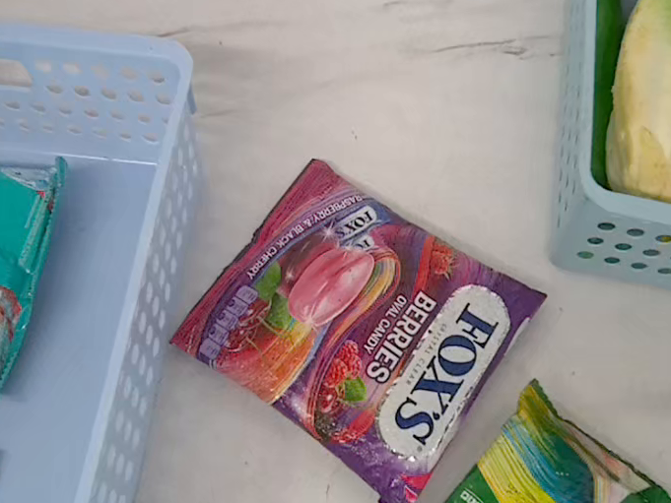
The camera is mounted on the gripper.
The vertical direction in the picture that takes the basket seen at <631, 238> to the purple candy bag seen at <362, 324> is down.
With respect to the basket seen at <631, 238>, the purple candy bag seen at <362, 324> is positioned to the left in the frame.
